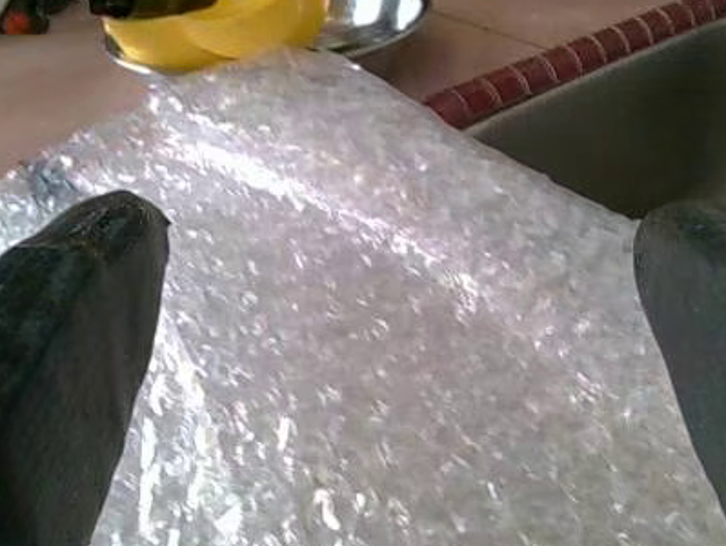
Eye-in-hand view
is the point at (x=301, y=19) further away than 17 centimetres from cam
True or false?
True
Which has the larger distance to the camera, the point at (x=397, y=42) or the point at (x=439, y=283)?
Farther: the point at (x=397, y=42)
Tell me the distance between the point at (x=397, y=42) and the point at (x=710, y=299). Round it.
About 27 centimetres, straight-line.
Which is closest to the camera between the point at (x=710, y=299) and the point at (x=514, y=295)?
I'd say the point at (x=710, y=299).
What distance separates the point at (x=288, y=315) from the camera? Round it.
I'd say 19 centimetres.
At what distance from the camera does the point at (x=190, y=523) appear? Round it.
It's about 15 centimetres away.
